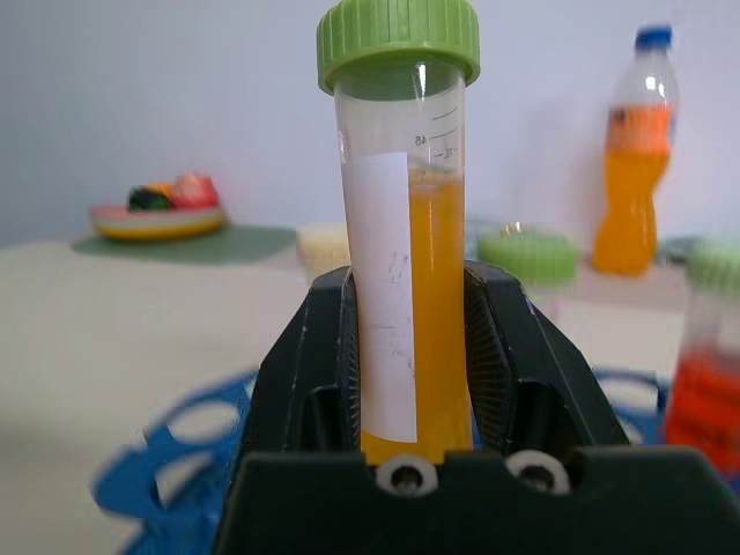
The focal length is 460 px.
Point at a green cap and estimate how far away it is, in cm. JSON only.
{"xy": [361, 29], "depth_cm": 7.5}
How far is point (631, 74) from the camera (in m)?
0.455
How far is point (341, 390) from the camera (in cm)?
6.4
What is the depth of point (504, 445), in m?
0.067
